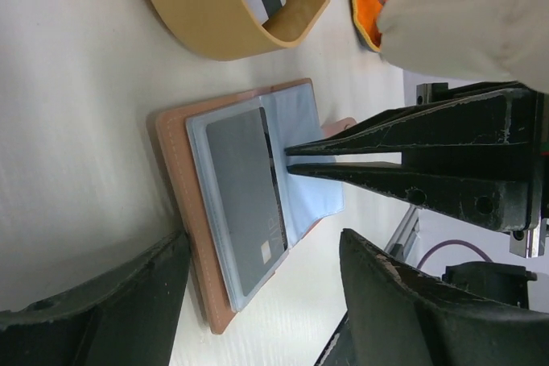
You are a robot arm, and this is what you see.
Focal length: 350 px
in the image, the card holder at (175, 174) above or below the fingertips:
above
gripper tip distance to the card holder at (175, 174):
4.5 cm
